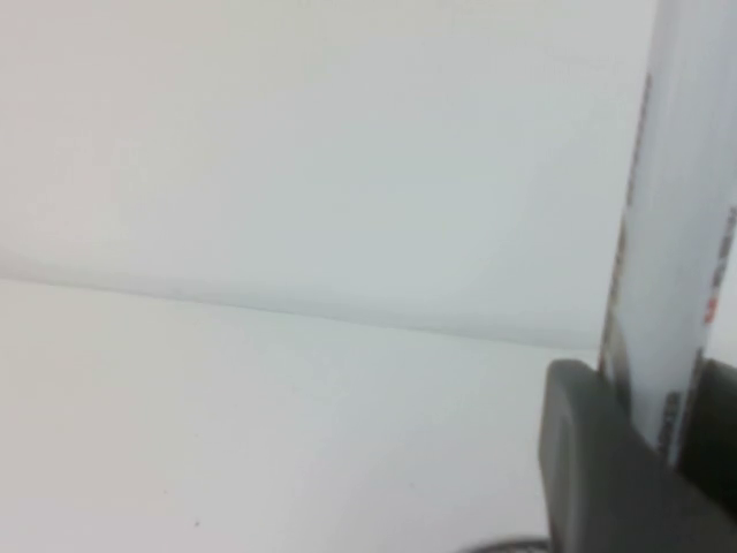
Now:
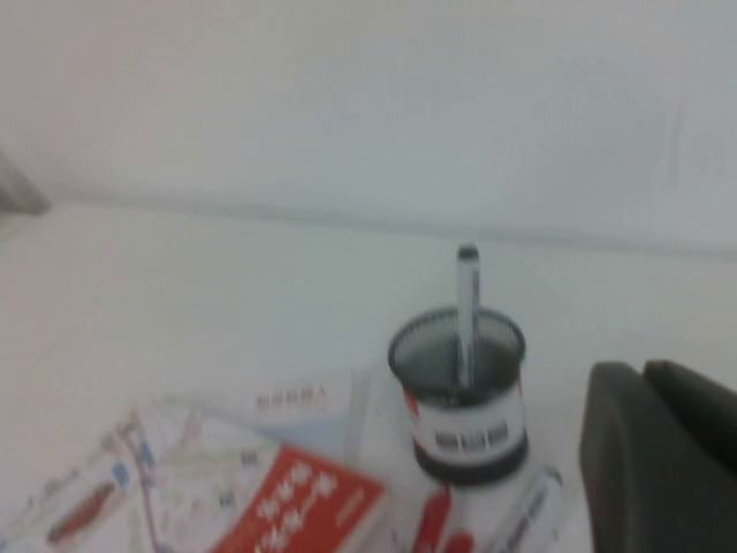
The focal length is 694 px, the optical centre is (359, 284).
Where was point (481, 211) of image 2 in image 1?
[524, 301]
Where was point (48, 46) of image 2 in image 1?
out of view
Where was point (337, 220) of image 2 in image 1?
[316, 312]
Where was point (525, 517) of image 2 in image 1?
out of view
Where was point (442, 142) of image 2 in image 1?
[465, 200]
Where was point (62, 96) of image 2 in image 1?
out of view
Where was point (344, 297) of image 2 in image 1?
[319, 434]
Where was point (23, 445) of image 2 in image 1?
out of view
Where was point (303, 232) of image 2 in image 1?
[269, 327]
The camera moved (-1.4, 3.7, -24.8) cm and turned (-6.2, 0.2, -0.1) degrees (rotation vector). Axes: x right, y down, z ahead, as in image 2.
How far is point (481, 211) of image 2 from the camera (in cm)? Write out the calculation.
In image 1: (524, 301)
Lens distortion: small
Corrected for the turn = (524, 301) rotated by (6.2, -0.2, 0.1) degrees = (522, 226)
Disparity in x = 522 − 481 = 41 px
Pixels from centre = 522 − 359 = 163 px
Depth = (focal length × move right − pixels from centre × move ahead) / disparity = (694 × (-1.4) − 163 × (-24.8)) / 41 = (-971.6 − (-4042.4)) / 41 = 3070.8 / 41 = 74.9 cm
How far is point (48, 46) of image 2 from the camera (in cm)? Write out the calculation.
In image 1: out of view, so can't triangulate
Estimated depth ≈ 89.3 cm
